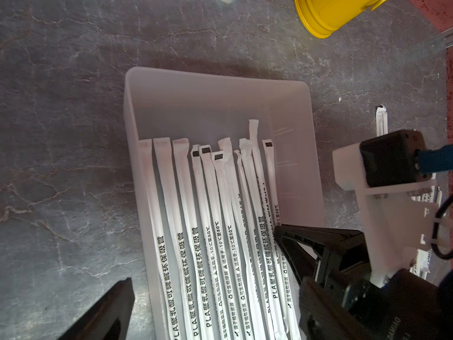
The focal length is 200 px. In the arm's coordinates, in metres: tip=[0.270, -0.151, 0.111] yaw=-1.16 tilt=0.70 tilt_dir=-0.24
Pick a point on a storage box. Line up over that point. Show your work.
Storage box: at (200, 107)
Where the gripper would land: (165, 241)
Gap right in the picture ~ 0.035 m
Gap up in the picture ~ 0.125 m
Picture right, in the arm's axes = (cos(yaw), sin(yaw)) = (cos(-1.16), sin(-1.16)) = (0.399, -0.917)
Picture up, in the arm's axes = (-sin(yaw), cos(yaw)) = (0.917, 0.399)
Move = gap right * picture right + gap up * picture up = 0.035 * (0.399, -0.917) + 0.125 * (0.917, 0.399) = (0.129, 0.018) m
Goal = tip + move = (0.270, -0.151) + (0.129, 0.018) = (0.399, -0.133) m
Distance to move = sqrt(0.129**2 + 0.018**2) = 0.130 m
Lined up before the move (within 0.02 m)? 0.130 >= 0.02, so no
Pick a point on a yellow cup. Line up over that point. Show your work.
Yellow cup: at (324, 15)
Where the gripper would land: (165, 241)
Gap right in the picture ~ 0.206 m
Gap up in the picture ~ 0.267 m
Picture right, in the arm's axes = (cos(yaw), sin(yaw)) = (cos(-1.16), sin(-1.16)) = (0.399, -0.917)
Picture up, in the arm's axes = (-sin(yaw), cos(yaw)) = (0.917, 0.399)
Move = gap right * picture right + gap up * picture up = 0.206 * (0.399, -0.917) + 0.267 * (0.917, 0.399) = (0.327, -0.082) m
Goal = tip + move = (0.270, -0.151) + (0.327, -0.082) = (0.597, -0.233) m
Distance to move = sqrt(0.327**2 + (-0.082)**2) = 0.337 m
Lined up before the move (within 0.02 m)? 0.337 >= 0.02, so no
